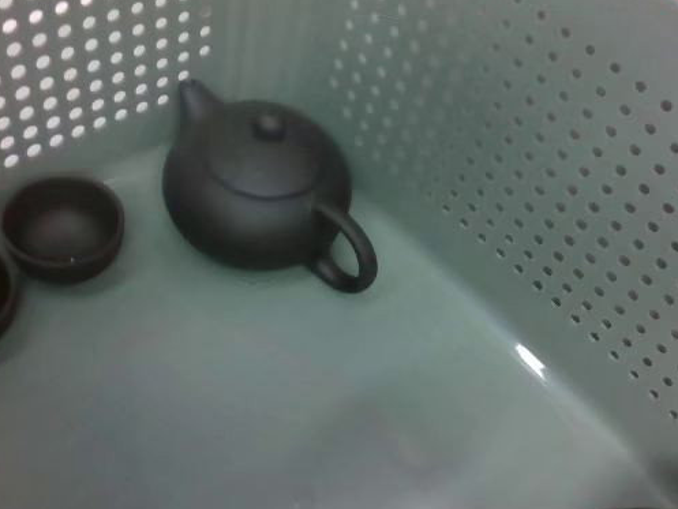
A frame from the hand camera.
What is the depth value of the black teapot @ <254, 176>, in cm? ~33.0 centimeters
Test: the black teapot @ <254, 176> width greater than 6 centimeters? yes
